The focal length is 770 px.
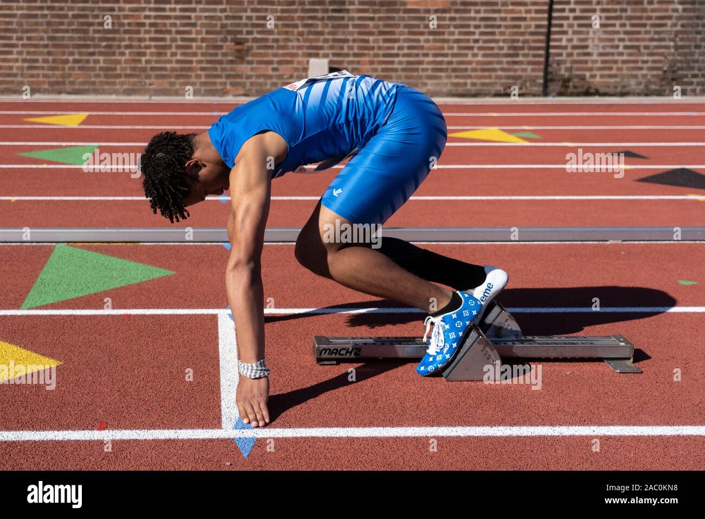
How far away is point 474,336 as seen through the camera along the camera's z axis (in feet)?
12.1

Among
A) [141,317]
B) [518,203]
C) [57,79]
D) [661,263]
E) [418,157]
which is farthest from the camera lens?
[57,79]

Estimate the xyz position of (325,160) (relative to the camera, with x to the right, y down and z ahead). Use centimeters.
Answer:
(-12, -46, 357)

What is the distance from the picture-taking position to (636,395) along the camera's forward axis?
11.8ft

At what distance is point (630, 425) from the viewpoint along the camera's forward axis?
3.31m

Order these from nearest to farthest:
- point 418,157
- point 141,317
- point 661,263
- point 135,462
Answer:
point 135,462 < point 418,157 < point 141,317 < point 661,263

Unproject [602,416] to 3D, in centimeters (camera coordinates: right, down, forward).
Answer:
(110, 69, 339)

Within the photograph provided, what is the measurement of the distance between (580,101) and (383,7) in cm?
423

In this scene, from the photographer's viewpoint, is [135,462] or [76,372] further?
[76,372]

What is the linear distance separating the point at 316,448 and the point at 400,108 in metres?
1.59

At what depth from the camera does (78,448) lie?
307 cm

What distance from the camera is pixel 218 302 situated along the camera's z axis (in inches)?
187

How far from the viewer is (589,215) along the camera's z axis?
23.5 ft

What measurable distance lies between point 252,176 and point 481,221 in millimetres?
4181

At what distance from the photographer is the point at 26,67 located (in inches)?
569

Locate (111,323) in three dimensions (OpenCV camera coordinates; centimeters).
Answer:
(-138, 36, 440)

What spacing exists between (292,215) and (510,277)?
8.27 ft

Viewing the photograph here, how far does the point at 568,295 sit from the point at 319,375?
6.54ft

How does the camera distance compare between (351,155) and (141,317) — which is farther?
(141,317)

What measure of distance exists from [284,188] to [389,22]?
24.8 ft

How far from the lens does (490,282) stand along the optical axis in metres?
3.96

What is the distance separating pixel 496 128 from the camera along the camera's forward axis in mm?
12133

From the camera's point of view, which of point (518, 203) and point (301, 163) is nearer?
point (301, 163)
